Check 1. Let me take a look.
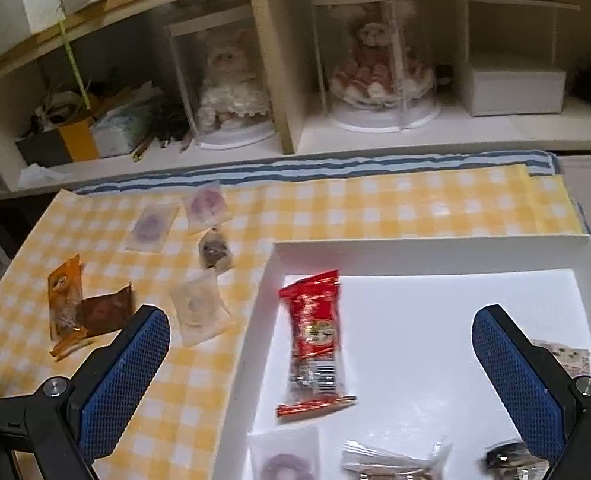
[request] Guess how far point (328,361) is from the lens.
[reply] 10.7 inches.
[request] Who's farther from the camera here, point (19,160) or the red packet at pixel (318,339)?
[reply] Point (19,160).
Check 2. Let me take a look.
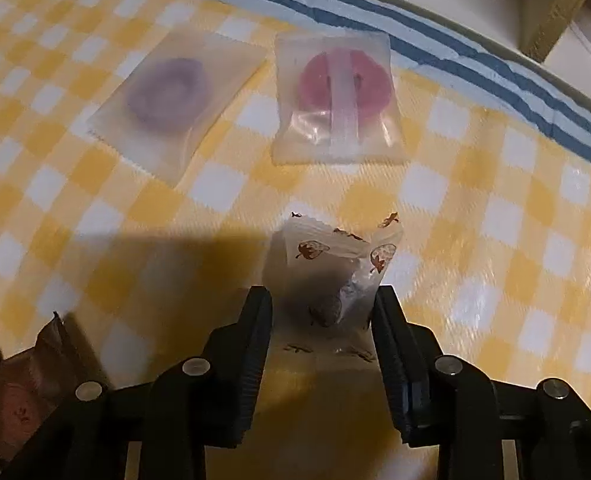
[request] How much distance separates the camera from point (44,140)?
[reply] 5.7 inches.
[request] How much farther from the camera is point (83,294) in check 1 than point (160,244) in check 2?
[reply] 10.0 inches.
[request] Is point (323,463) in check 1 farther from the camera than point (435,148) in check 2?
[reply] Yes.
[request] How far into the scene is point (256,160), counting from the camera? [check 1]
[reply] 19.7 inches.
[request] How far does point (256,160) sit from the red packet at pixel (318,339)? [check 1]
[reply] 11.7 inches.
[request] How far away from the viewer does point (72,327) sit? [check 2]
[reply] 4.9 inches.
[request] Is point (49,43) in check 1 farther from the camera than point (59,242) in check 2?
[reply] Yes.
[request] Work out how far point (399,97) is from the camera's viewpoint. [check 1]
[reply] 18.4 inches.
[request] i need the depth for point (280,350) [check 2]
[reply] 4.9 inches.
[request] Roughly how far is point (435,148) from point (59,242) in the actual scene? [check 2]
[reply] 6.6 inches.
